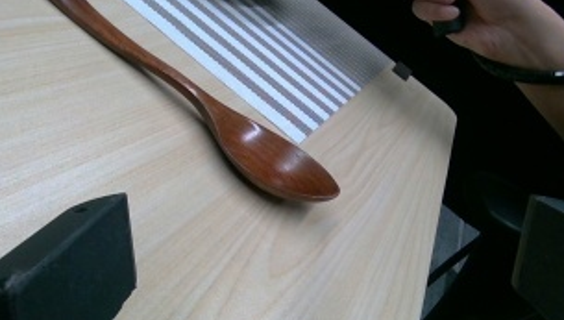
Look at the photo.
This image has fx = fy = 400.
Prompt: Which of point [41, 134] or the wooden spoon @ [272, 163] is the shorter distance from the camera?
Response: point [41, 134]

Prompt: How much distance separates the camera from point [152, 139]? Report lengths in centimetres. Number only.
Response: 17.5

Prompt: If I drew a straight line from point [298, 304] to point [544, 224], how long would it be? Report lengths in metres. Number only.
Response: 0.094

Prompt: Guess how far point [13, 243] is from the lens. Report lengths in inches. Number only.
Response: 4.5

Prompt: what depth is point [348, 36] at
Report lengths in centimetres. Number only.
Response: 45.5

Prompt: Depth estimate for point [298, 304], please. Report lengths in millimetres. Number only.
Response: 151

